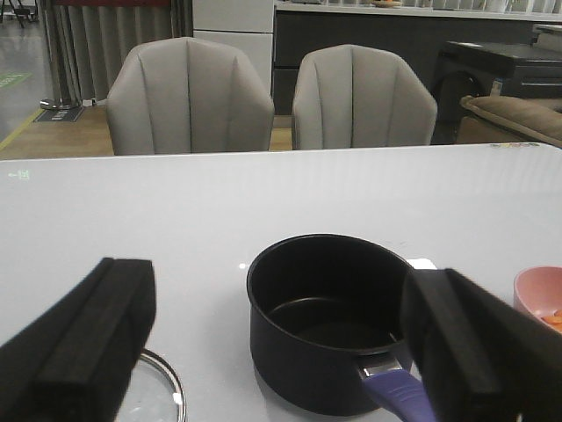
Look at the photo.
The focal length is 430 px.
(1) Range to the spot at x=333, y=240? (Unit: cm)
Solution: Around 46.8 cm.
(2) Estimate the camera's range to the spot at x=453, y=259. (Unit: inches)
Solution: Around 23.7 in.
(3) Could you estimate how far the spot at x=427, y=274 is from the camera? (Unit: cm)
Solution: Around 10.1 cm.
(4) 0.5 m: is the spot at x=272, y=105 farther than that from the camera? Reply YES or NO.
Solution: YES.
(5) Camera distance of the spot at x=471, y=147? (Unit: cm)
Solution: Around 103.5 cm.
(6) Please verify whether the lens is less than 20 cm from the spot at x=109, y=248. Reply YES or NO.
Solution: NO.
